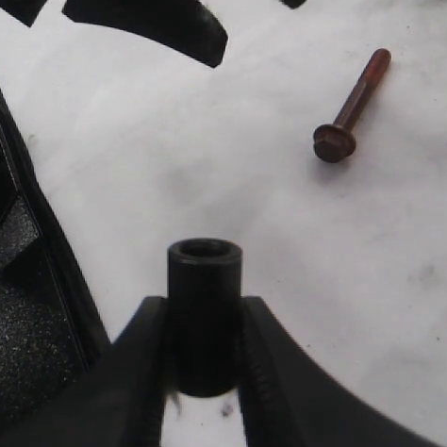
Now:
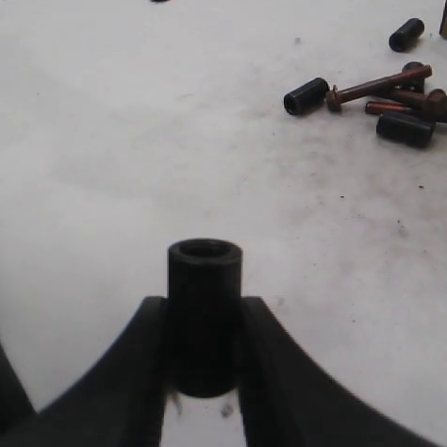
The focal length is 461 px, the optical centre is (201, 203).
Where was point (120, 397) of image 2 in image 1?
on the gripper
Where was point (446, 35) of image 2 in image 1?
out of view
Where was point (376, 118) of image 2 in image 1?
out of view
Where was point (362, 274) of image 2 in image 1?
out of view
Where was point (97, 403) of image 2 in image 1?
on the gripper
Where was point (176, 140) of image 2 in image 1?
[274, 62]
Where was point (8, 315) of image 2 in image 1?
[101, 288]
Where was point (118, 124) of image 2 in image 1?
hidden
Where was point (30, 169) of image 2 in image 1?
[117, 119]
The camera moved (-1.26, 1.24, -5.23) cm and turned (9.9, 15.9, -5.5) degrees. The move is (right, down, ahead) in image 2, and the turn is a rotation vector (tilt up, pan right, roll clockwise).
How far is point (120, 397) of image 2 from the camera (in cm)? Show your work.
Match in image 1: it moves with the camera, so can't triangulate
Depth ≈ 7.3 cm
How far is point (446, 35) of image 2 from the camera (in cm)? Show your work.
Match in image 1: out of view, so can't triangulate
Depth ≈ 41.3 cm
